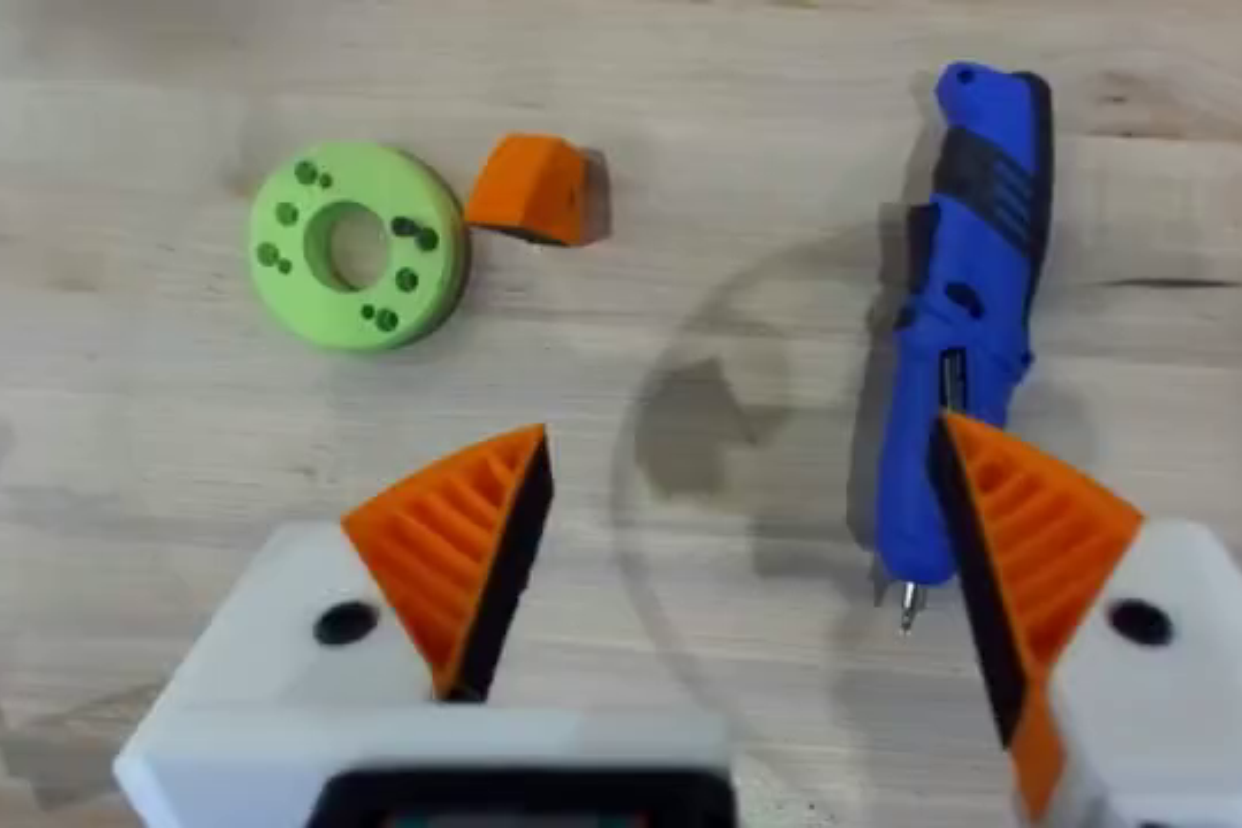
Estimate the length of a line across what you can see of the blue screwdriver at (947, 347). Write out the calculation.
Real span ~ 5.2 cm
Endpoints: (898, 342), (1030, 358)
Span in pixels = sqrt((1030 - 898)**2 + (358 - 342)**2) = 133 px
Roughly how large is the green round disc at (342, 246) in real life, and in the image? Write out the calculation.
Real span ~ 9.0 cm
Endpoints: (249, 246), (465, 246)
Span in pixels = 465 - 249 = 216 px
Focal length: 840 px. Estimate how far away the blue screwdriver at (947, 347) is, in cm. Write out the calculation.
Depth = focal length * real span / span in pixels = 840 * 5.2 / 133 = 32.8 cm
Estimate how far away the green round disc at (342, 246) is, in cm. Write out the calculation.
Depth = focal length * real span / span in pixels = 840 * 9.0 / 216 = 35.0 cm
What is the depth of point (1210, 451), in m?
0.358
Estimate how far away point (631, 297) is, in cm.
36.5
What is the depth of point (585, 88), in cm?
35.7
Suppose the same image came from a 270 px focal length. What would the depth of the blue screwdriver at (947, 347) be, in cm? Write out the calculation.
Depth = focal length * real span / span in pixels = 270 * 5.2 / 133 = 10.6 cm
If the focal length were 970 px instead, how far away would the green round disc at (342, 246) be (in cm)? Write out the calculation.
Depth = focal length * real span / span in pixels = 970 * 9.0 / 216 = 40.4 cm
